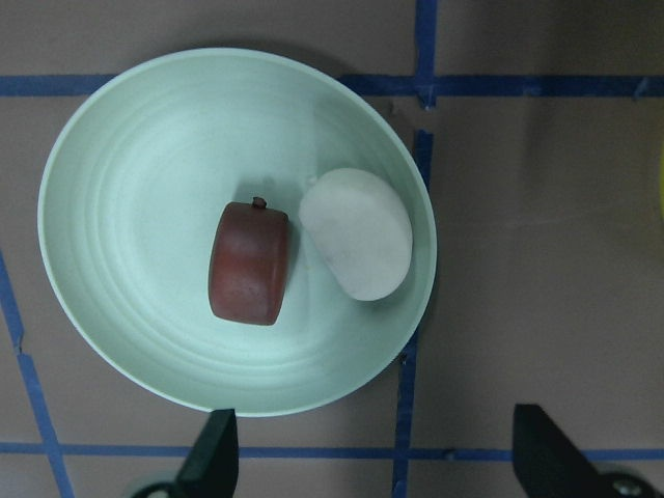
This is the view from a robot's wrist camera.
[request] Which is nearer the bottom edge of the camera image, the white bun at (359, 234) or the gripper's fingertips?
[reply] The gripper's fingertips.
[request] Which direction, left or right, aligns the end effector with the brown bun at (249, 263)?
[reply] left
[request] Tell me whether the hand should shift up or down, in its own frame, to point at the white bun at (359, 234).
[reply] up
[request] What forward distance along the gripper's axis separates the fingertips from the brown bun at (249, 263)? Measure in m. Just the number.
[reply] 0.07
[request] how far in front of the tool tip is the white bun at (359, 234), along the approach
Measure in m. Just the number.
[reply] 0.07
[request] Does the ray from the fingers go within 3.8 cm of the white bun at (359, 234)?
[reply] Nope.
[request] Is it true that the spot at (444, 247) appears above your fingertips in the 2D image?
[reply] Yep.
